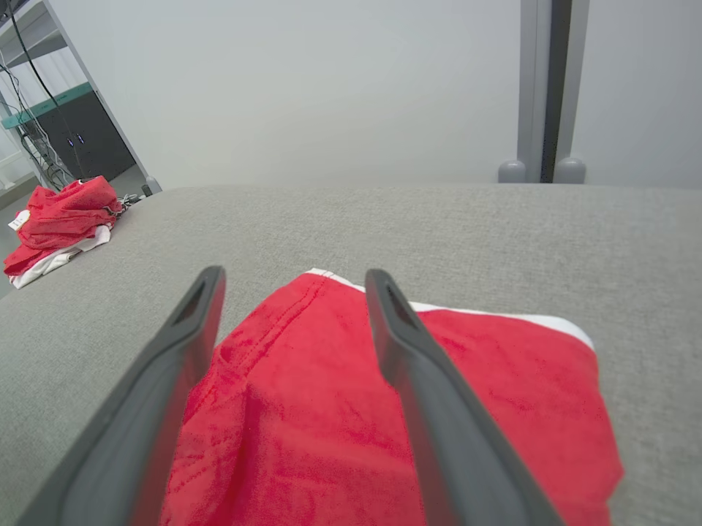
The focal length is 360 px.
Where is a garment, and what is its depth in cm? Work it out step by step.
Position in the image: (55, 260)
Edge pixels: (11, 282), (110, 230)
Span in the image = √((110 - 11)² + (282 - 230)²) = 112 px
Physical span ≈ 15.1 cm
Distance = focal length · physical span / span in the image = 360 · 15.1 / 112 = 48.5 cm
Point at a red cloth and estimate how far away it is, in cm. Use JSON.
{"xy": [72, 210], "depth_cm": 44.5}
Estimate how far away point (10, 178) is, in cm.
277.8
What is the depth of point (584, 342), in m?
0.146
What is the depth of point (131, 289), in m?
0.351
